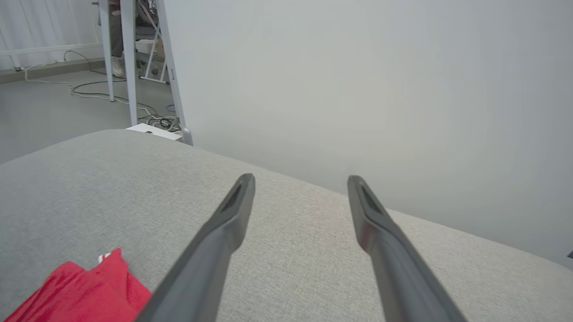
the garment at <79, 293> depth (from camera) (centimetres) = 21.6
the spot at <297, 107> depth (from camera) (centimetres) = 62.3
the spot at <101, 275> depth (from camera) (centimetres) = 23.6
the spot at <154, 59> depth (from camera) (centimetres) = 238.0
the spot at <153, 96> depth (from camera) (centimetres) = 202.4
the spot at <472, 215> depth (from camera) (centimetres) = 51.3
